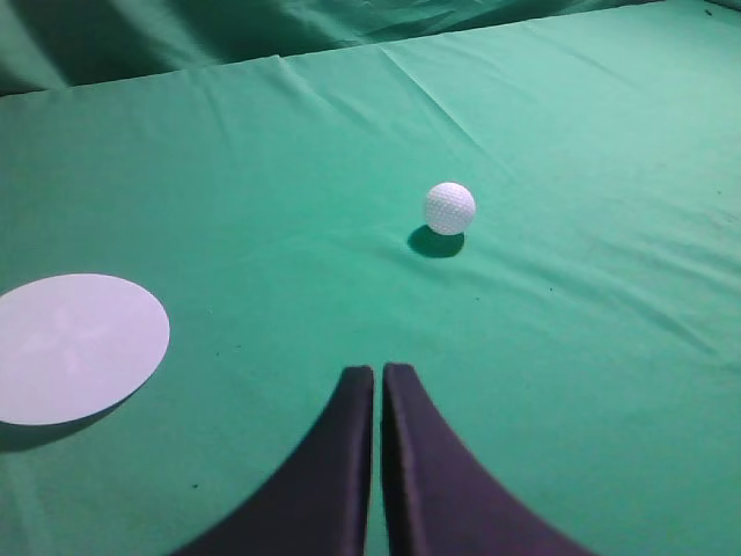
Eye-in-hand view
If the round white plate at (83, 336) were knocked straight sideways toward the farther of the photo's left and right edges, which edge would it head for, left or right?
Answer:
Right.
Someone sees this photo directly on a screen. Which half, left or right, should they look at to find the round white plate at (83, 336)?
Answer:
Left.
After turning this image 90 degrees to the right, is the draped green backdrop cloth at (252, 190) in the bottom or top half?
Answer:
Top.
